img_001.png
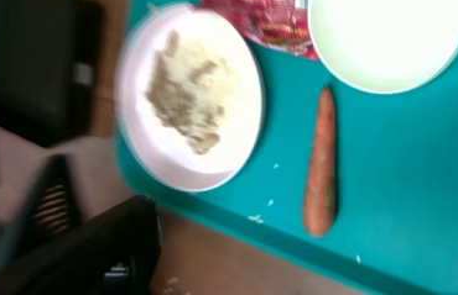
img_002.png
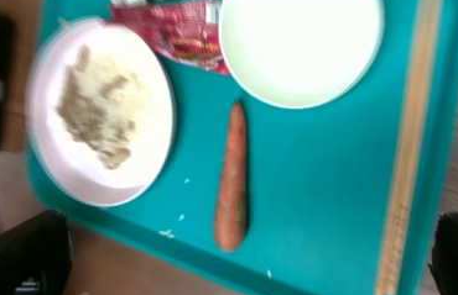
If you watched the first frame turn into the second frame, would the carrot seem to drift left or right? left
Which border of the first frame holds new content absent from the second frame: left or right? left
